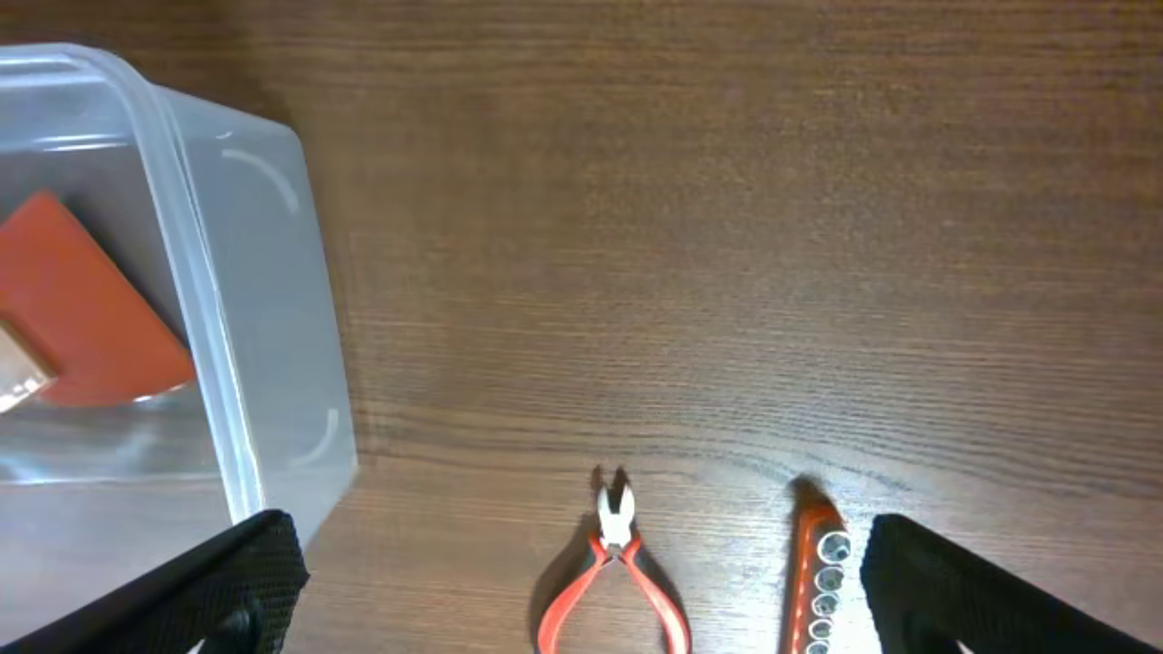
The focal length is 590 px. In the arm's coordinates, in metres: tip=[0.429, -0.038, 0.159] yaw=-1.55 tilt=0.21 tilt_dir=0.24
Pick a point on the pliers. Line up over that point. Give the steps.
Pliers: pixel (615, 542)
Going straight down, the gripper lands at: (596, 319)
Error right in the image ~ 0.010 m
Error up in the image ~ -0.105 m
Image right, in the arm's axes = (cos(yaw), sin(yaw)) = (cos(-1.55), sin(-1.55)) = (0.021, -1.000)
Image up, in the arm's axes = (-sin(yaw), cos(yaw)) = (1.000, 0.021)
Move = error right * image right + error up * image up = 0.010 * (0.021, -1.000) + (-0.105) * (1.000, 0.021) = (-0.105, -0.012) m
Target = tip + move = (0.429, -0.038) + (-0.105, -0.012) = (0.324, -0.050) m
Length of the move = sqrt((-0.105)**2 + (-0.012)**2) = 0.106 m
Lined up to begin with (within 0.02 m)? 0.106 >= 0.02, so no
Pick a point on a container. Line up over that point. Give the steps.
Container: pixel (175, 171)
Going straight down, the gripper lands at: (596, 319)
Error right in the image ~ -0.110 m
Error up in the image ~ 0.060 m
Image right, in the arm's axes = (cos(yaw), sin(yaw)) = (cos(-1.55), sin(-1.55)) = (0.021, -1.000)
Image up, in the arm's axes = (-sin(yaw), cos(yaw)) = (1.000, 0.021)
Move = error right * image right + error up * image up = -0.110 * (0.021, -1.000) + 0.060 * (1.000, 0.021) = (0.058, 0.111) m
Target = tip + move = (0.429, -0.038) + (0.058, 0.111) = (0.487, 0.073) m
Length of the move = sqrt(0.058**2 + 0.111**2) = 0.125 m
Lined up to begin with (within 0.02 m)? 0.125 >= 0.02, so no
